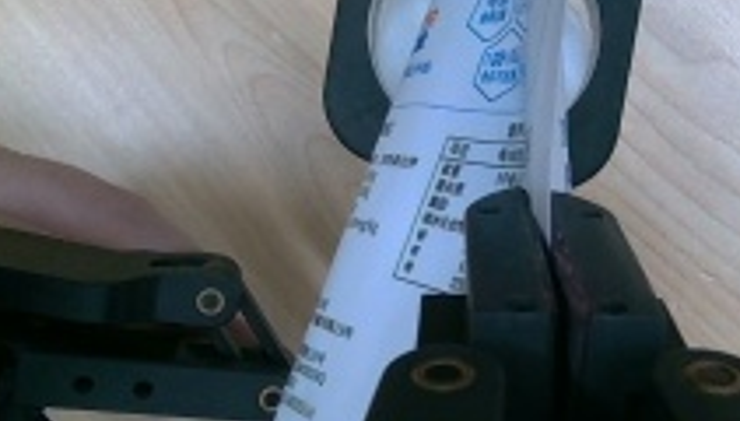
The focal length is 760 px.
How far into the scene is the black square holder at (604, 1), counting from the camera? Give it in m. Estimated at 0.179 m.
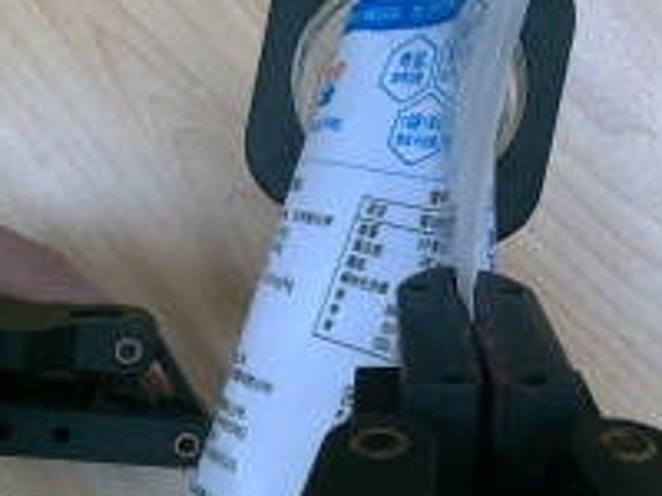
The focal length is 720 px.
How far into the scene is the black-rimmed round container at (544, 71), counting from the camera? Give it in m. Estimated at 0.172 m.
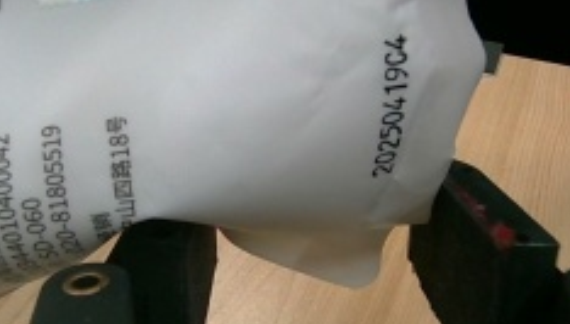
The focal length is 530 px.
How far into the scene is point (381, 103), counting from the camera? Give it in m. Estimated at 0.065 m.
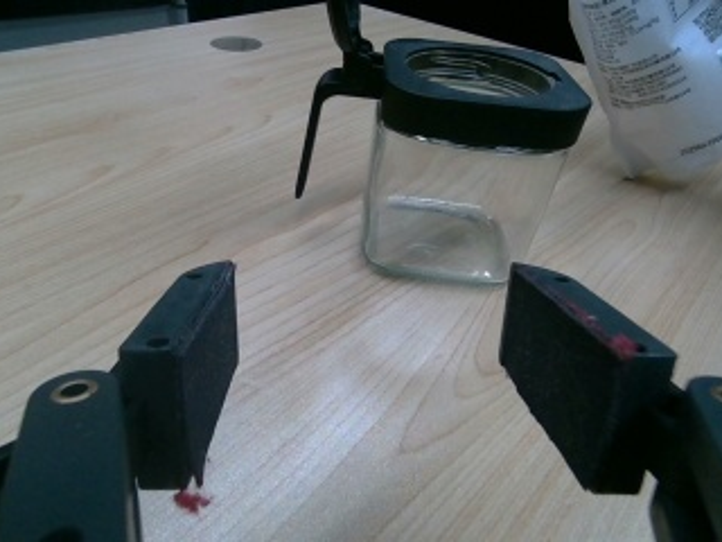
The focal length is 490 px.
How far into the scene is point (292, 175), counting from the camera? Give it in m. Estimated at 0.278 m.
